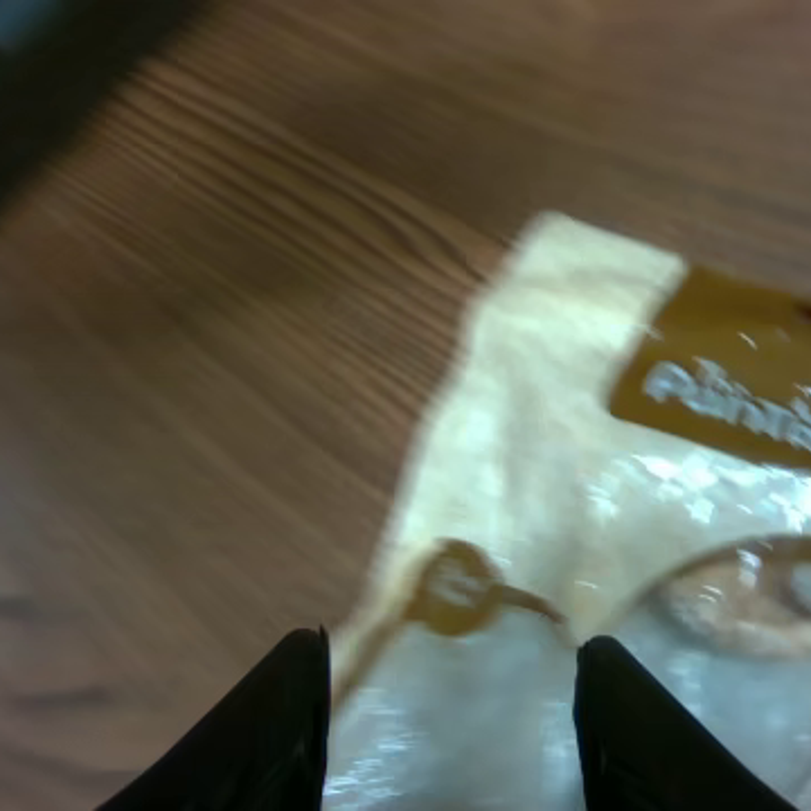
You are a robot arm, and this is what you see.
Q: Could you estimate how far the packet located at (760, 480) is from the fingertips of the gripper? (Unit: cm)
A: 9.1 centimeters
